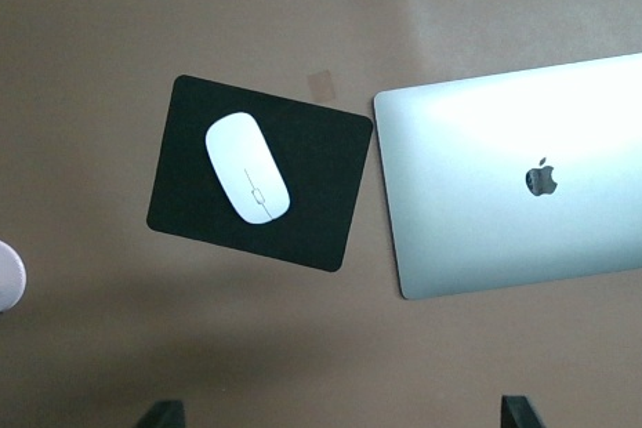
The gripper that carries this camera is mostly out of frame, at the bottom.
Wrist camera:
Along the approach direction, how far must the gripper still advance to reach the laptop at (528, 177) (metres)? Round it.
0.37 m.
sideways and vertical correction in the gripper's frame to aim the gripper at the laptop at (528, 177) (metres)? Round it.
0.16 m to the right, then 0.06 m up.
